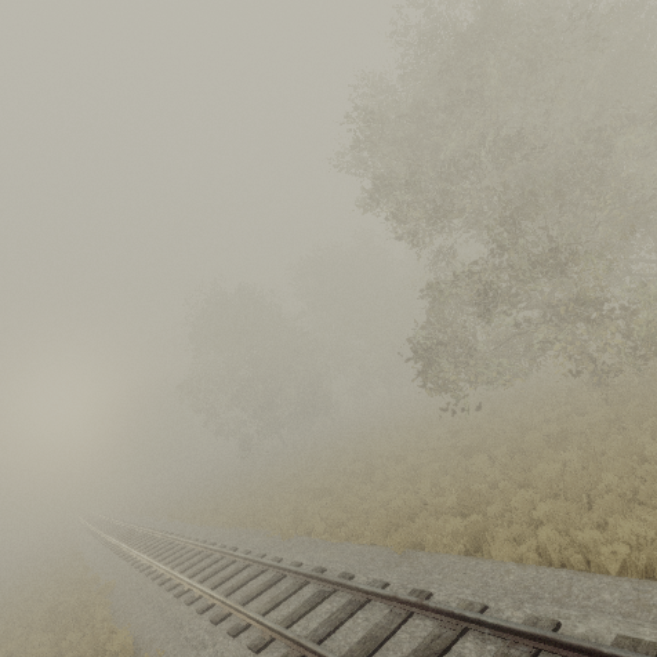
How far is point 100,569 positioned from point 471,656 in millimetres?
23627

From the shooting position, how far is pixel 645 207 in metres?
17.4

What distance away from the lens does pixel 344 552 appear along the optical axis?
480 inches

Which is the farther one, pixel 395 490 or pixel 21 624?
pixel 21 624

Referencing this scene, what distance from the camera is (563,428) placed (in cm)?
1427

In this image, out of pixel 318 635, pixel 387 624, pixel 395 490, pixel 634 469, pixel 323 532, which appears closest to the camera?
pixel 387 624

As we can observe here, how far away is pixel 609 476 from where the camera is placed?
33.2ft

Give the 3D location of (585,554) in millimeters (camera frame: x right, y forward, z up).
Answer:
(4705, 8571, -4101)

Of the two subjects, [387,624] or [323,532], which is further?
[323,532]

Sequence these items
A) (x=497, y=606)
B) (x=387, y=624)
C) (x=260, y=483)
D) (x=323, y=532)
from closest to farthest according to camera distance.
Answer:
(x=497, y=606), (x=387, y=624), (x=323, y=532), (x=260, y=483)

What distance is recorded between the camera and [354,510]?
1629cm

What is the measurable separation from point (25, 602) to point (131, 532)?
805cm

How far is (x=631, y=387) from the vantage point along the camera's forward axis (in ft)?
51.1

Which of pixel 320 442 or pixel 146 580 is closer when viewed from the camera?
pixel 146 580

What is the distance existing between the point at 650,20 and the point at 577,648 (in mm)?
22830
